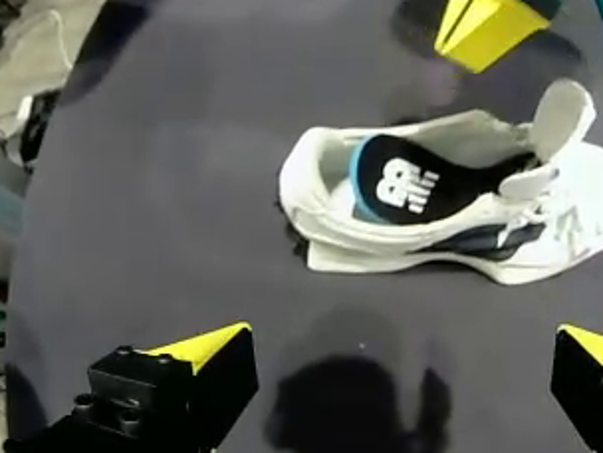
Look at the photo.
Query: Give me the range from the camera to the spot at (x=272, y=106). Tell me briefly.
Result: About 14.7 inches from the camera.
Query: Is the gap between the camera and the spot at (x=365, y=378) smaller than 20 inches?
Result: yes
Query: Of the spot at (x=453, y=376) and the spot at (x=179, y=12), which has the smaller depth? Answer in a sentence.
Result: The closer one is the spot at (x=453, y=376).
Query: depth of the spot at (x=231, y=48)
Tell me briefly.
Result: Around 15.7 inches.
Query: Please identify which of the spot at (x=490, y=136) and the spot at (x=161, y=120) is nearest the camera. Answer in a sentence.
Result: The spot at (x=490, y=136) is closest.
